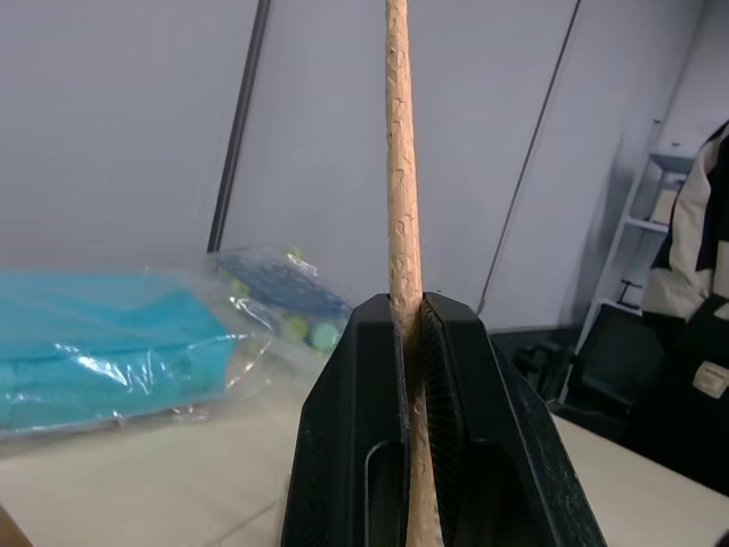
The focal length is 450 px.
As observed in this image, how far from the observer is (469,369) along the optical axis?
6.6 centimetres

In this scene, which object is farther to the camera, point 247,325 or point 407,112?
point 247,325

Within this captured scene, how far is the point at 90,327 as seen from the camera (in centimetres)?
36.6

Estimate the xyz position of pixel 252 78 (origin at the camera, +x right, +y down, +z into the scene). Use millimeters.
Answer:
(-228, -403, 907)

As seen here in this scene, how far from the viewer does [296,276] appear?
68.2 centimetres

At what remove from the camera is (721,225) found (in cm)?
80.6

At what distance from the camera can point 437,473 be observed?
6.7 cm

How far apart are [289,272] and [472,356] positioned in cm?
63.5

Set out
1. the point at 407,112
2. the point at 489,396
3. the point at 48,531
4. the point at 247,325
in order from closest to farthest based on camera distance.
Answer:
the point at 489,396, the point at 407,112, the point at 48,531, the point at 247,325

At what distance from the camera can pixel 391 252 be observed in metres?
0.093

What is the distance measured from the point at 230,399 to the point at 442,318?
0.435 meters

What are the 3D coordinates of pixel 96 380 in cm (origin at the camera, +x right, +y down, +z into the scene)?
(-20.5, 8.0, 34.1)

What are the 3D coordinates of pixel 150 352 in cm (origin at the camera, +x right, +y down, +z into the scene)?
(-17.6, 6.3, 36.8)

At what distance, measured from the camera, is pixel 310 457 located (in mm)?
59

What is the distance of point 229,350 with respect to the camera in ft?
1.405

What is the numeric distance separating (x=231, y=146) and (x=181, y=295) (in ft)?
1.783

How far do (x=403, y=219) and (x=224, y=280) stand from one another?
0.571 m

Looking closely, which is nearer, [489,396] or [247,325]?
[489,396]

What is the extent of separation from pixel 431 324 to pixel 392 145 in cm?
4.2

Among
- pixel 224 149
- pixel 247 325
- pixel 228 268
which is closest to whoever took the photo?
pixel 247 325

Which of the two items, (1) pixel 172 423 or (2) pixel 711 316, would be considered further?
(2) pixel 711 316

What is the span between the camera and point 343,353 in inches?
2.73
